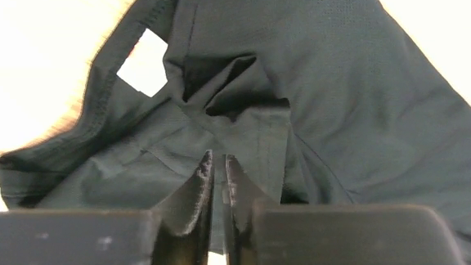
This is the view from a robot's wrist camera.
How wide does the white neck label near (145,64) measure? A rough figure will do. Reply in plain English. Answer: About 2 cm, judging by the image.
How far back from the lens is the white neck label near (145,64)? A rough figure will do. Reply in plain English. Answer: Close to 17 cm.
